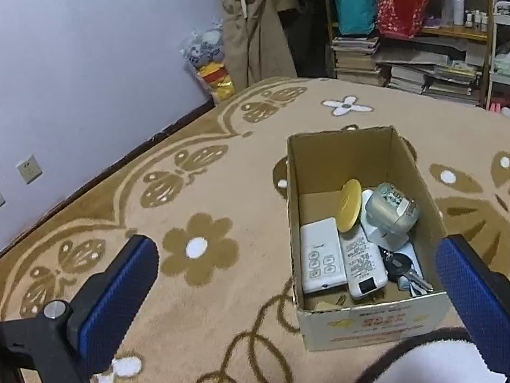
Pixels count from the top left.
> Starting from the middle of the photo, should the arm slide right or left to touch the yellow lid?
right
> If you kept only the pixel columns with index above width / 2, would the yellow lid still be visible?
yes
